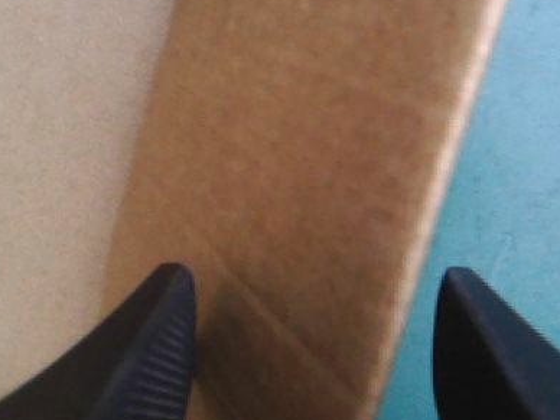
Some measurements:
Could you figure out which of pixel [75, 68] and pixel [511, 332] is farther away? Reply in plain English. Pixel [75, 68] is farther.
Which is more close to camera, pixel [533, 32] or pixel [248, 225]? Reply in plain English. Pixel [248, 225] is the nearer one.
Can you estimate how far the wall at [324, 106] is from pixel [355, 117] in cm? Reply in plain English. Approximately 0.9cm.
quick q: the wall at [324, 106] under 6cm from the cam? nope
